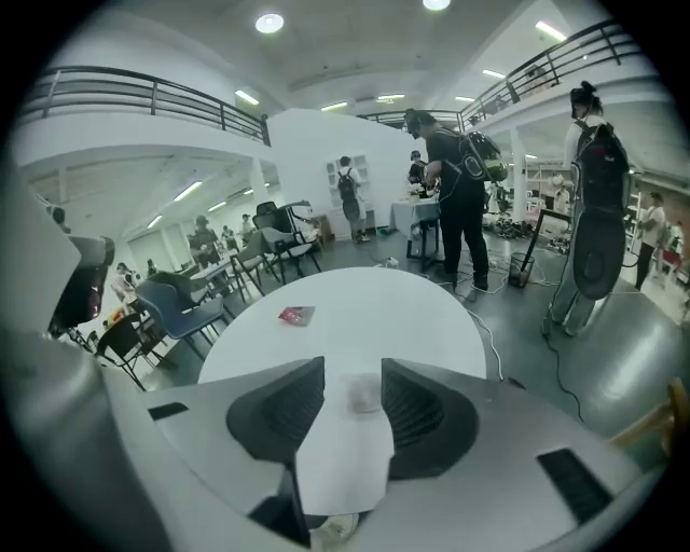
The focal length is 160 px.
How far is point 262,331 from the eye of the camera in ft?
1.06

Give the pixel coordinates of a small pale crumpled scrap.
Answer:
(363, 391)

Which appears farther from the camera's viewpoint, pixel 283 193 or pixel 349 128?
pixel 283 193

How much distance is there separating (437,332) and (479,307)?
130.3cm

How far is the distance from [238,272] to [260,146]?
3.47 metres

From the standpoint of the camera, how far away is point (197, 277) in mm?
1944

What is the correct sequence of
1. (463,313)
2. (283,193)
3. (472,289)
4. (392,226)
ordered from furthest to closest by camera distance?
(283,193) → (392,226) → (472,289) → (463,313)

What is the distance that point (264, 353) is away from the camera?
0.27 metres

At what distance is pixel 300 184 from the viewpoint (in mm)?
3893

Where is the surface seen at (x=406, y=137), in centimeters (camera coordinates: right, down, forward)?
(151.2, -356.5, 323.3)

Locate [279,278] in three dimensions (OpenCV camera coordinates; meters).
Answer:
(-1.071, 0.014, 2.468)

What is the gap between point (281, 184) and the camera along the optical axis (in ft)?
13.03

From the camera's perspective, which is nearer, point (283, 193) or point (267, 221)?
point (267, 221)

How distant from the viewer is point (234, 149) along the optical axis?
231.0 centimetres

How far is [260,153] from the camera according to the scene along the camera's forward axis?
310.3 centimetres

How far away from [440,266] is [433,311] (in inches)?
73.81

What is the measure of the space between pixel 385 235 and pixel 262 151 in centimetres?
371.9

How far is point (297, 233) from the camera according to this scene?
2.16 m
